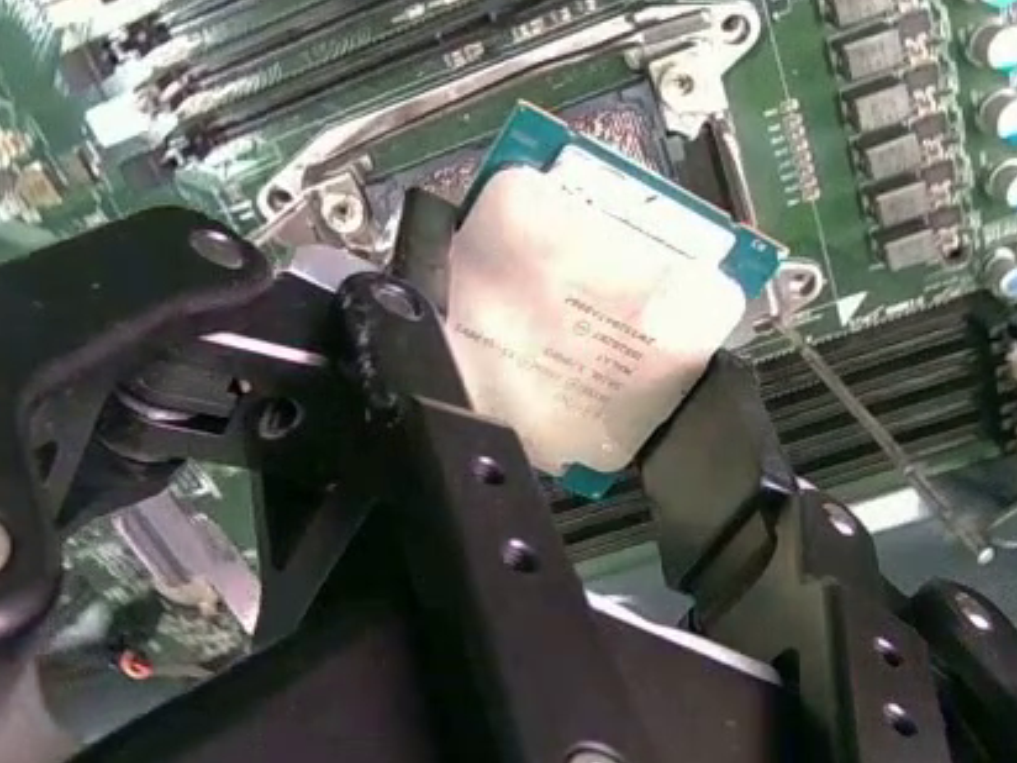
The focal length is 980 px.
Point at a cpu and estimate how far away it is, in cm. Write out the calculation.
Pixel: (601, 329)
Edges: (453, 233), (696, 379)
Span in pixels = sqrt((696 - 453)**2 + (379 - 233)**2) = 283 px
Physical span ~ 4.3 cm
Depth = focal length * physical span / span in pixels = 980 * 4.3 / 283 = 14.9 cm
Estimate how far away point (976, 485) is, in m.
0.233
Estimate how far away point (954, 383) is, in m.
0.219
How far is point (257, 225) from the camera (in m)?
0.204
